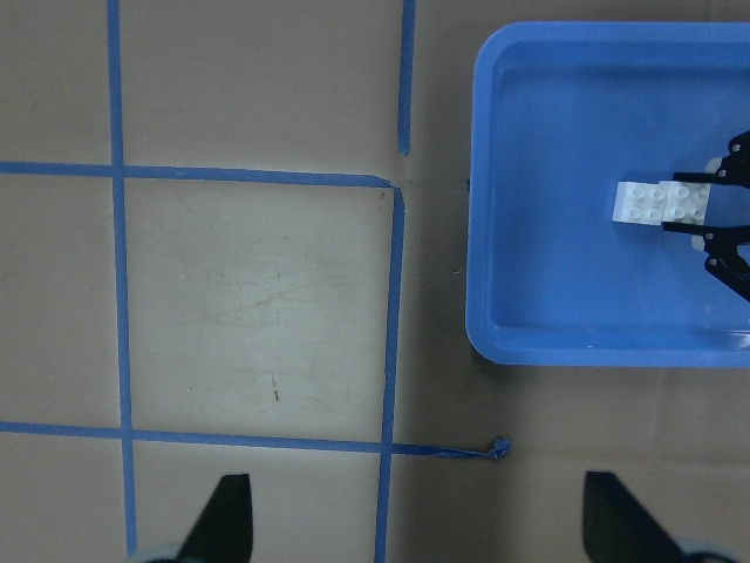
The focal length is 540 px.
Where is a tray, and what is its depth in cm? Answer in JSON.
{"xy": [563, 293], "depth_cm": 46.8}
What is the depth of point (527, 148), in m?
0.45
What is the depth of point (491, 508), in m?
0.51
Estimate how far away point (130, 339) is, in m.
0.49
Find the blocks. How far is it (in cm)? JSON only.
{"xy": [661, 202], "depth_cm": 43.2}
